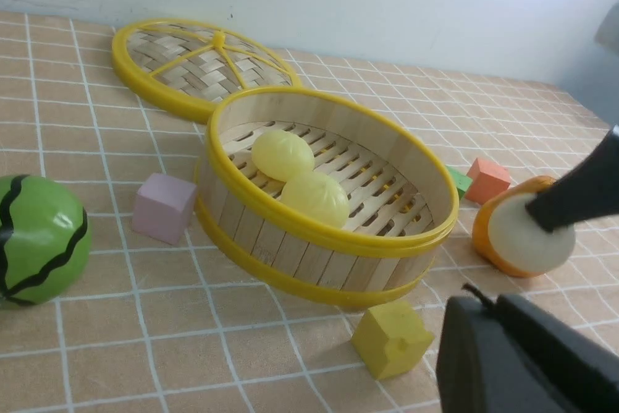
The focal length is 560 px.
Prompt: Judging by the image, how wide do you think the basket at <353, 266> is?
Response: 0.192 metres.

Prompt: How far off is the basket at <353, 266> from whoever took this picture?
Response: 0.393 metres.

